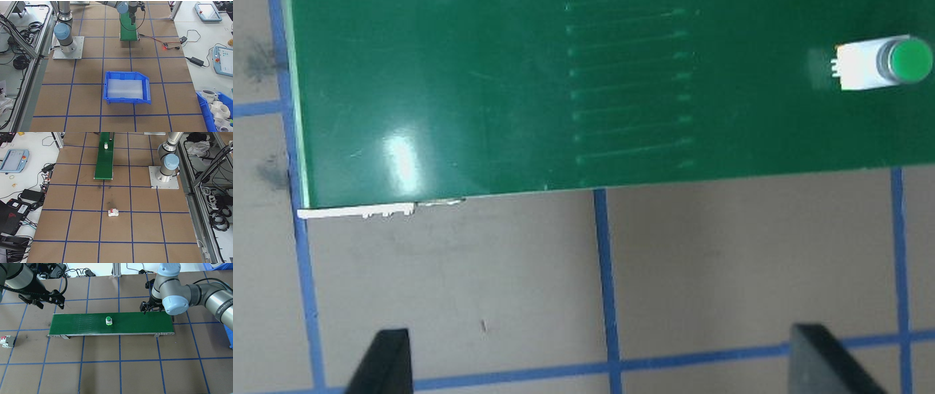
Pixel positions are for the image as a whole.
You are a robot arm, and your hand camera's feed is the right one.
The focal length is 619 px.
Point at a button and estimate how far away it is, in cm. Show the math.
Location: (885, 62)
Endpoints: (833, 70), (932, 55)
Apparent size = sqrt((932 - 833)**2 + (70 - 55)**2) = 100 px
Physical size ~ 6.3 cm
Depth = focal length * physical size / apparent size = 619 * 6.3 / 100 = 39.0 cm
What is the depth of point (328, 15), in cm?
41.5
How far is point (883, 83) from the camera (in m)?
0.386
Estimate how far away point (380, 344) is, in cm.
13.5
